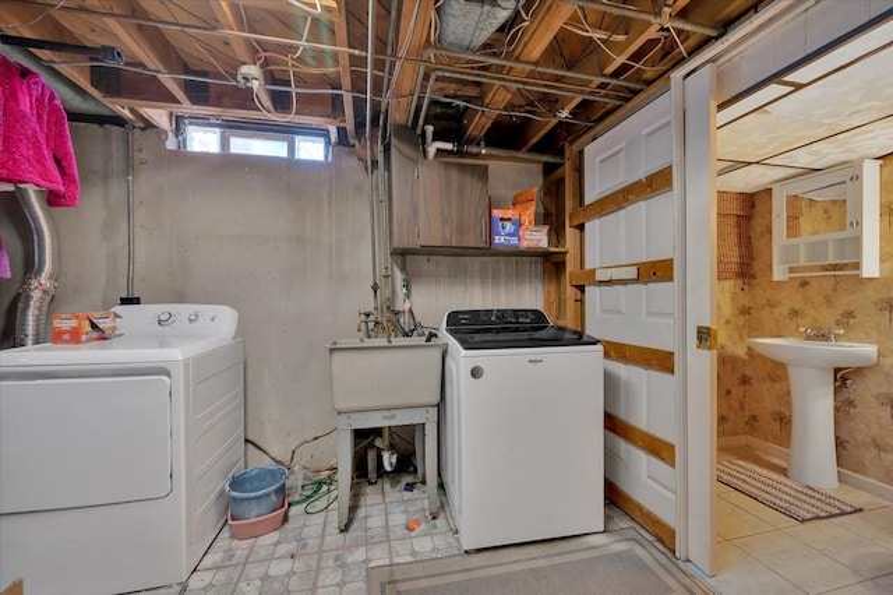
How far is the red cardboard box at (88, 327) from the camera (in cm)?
166.1
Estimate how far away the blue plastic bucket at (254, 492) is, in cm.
193.4
